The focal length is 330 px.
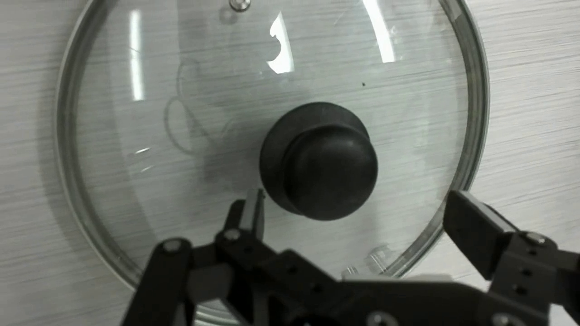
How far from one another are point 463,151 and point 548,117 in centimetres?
8.0

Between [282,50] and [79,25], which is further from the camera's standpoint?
[282,50]

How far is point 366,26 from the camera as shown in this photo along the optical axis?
19.9 centimetres

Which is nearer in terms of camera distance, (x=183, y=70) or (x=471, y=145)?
(x=183, y=70)

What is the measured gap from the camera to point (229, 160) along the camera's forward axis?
0.202 m

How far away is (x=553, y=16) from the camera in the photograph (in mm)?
228

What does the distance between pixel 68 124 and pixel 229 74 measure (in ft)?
0.286

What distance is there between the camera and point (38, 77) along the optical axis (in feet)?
0.557

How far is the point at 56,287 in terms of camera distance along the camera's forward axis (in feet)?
0.658

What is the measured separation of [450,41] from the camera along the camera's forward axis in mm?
212

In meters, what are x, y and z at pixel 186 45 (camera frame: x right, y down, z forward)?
(-0.056, -0.064, 0.180)

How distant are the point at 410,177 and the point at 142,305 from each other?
0.194 metres

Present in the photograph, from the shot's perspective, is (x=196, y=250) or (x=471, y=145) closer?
(x=196, y=250)

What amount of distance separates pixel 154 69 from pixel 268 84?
0.063 m

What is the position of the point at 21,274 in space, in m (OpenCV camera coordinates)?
(-0.157, 0.064, 0.194)

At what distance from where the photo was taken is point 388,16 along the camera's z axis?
0.655 ft

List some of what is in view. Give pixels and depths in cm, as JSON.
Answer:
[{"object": "knob", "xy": [333, 174], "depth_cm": 14.4}]

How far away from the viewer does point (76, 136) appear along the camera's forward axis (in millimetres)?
178
